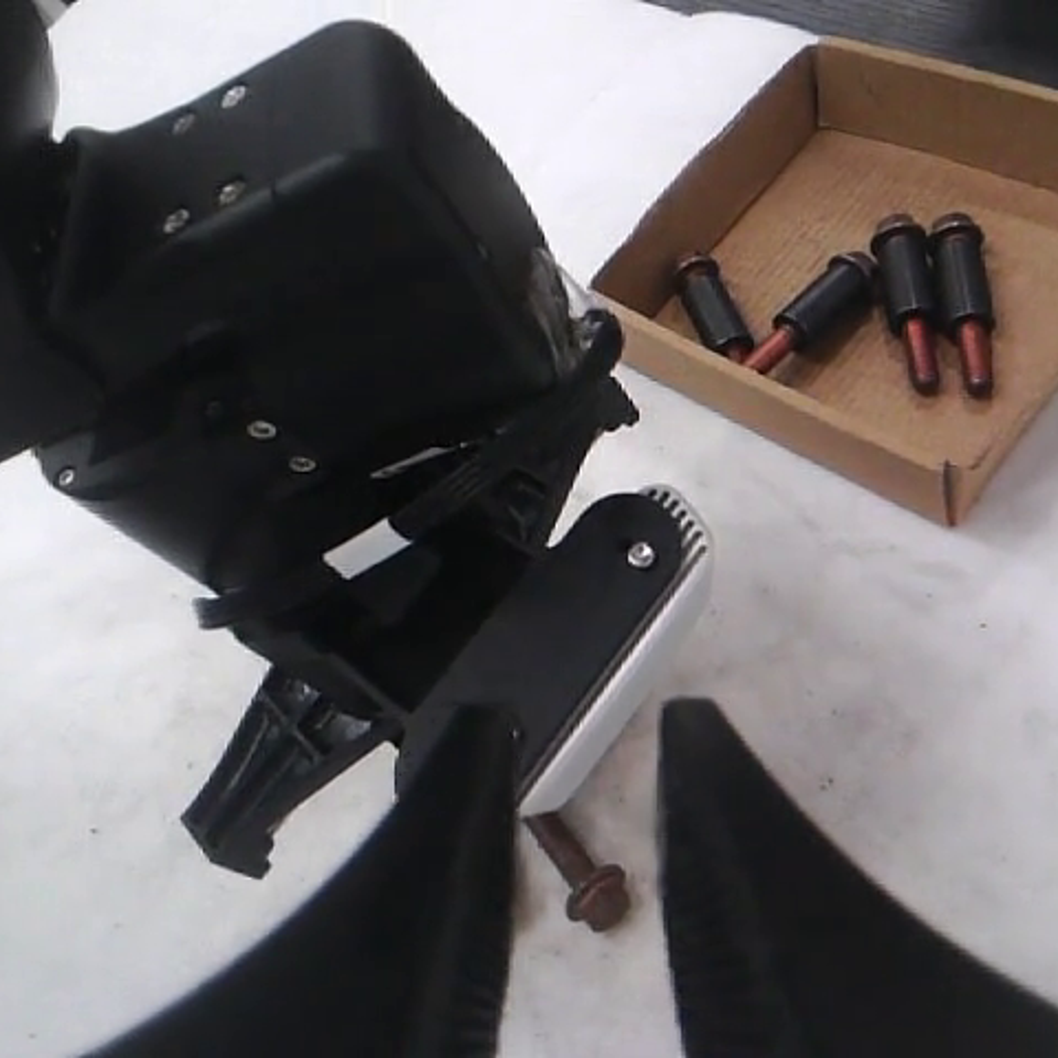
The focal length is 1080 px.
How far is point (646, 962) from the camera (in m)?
0.314
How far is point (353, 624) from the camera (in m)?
0.240
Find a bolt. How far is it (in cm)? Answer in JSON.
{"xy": [598, 902], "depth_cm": 31.2}
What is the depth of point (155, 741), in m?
0.401
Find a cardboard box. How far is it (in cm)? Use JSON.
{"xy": [862, 133], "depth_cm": 45.5}
